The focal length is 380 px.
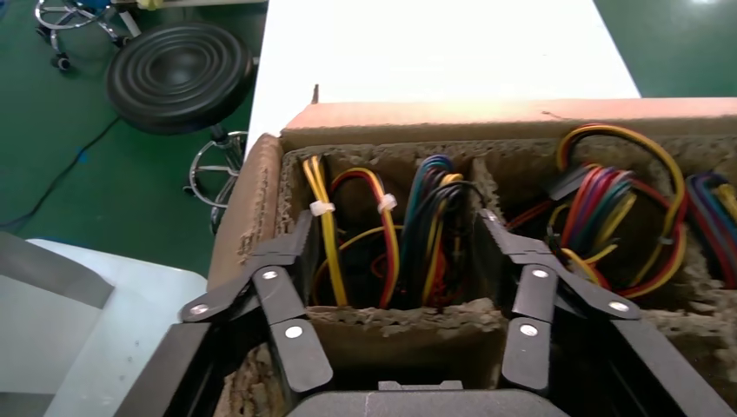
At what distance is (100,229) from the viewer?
1255mm

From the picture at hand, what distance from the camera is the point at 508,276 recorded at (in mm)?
119

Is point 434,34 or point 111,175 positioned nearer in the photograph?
point 434,34

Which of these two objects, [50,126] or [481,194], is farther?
[50,126]

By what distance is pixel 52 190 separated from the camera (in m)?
1.330

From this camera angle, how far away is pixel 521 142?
19.4cm

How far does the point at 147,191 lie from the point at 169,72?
0.612 meters

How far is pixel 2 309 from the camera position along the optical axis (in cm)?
72.3

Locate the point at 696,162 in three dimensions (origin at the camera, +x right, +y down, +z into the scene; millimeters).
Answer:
(176, -27, 203)

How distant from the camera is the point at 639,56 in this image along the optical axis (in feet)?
4.776

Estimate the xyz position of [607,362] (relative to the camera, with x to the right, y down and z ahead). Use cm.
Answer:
(5.6, 3.6, 8.9)

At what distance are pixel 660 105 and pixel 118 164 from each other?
1596 millimetres

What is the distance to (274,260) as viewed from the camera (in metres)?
0.118

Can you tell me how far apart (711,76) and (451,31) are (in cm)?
135.2

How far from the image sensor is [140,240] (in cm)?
123.4

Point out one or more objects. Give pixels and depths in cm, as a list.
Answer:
- white tabletop (435,44): 65.0 cm
- divided cardboard box (408,334): 15.9 cm
- power supply (429,235): 16.4 cm

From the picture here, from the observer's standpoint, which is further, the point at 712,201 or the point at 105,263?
the point at 105,263

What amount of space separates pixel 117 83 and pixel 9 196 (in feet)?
2.935
